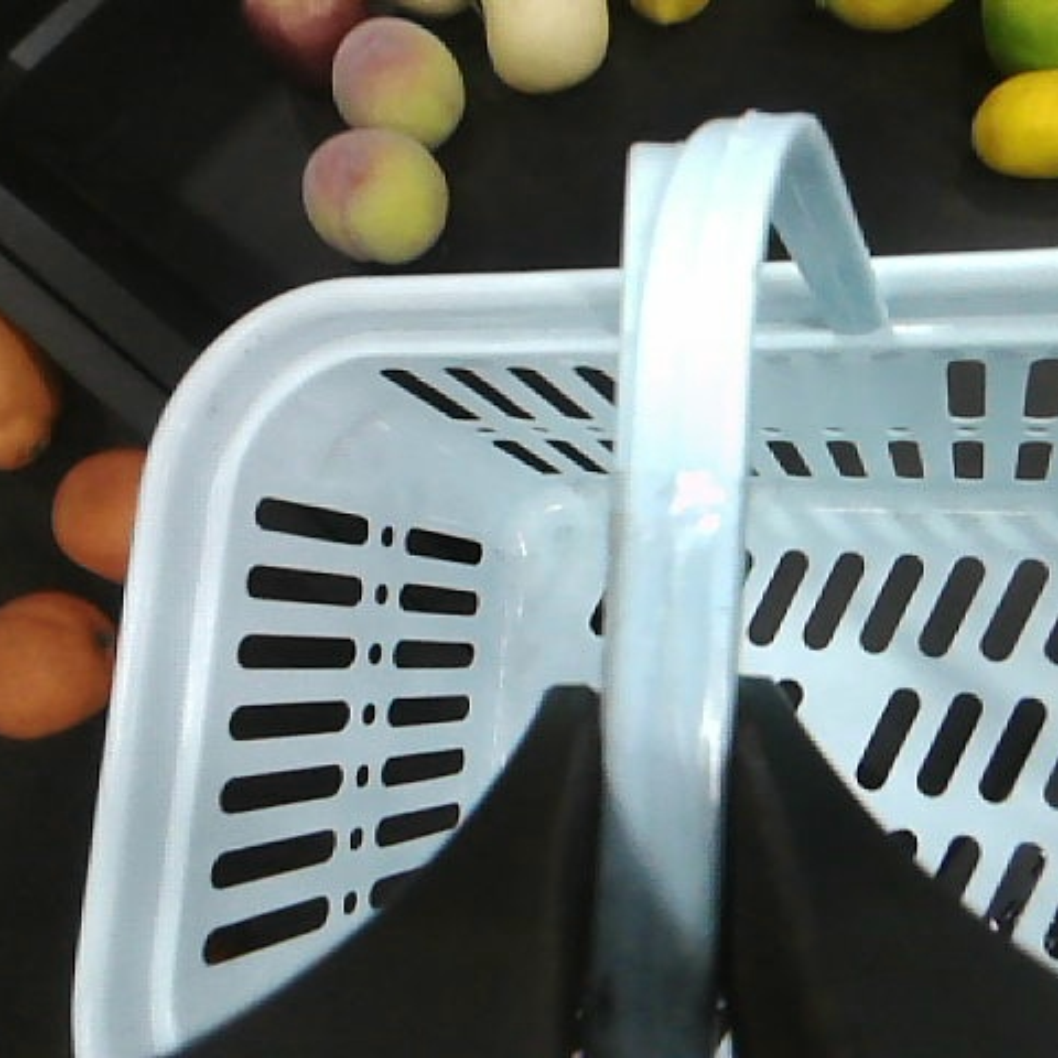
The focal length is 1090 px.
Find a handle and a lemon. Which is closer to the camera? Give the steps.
Handle: at (702, 197), depth ≈ 11.8 cm
Lemon: at (1050, 122), depth ≈ 56.6 cm
Comparison: 11.8 < 56.6
Answer: handle
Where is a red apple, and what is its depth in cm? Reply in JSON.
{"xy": [300, 31], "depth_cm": 65.8}
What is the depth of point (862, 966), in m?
0.07
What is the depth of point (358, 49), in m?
0.64
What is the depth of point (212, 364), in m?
0.24
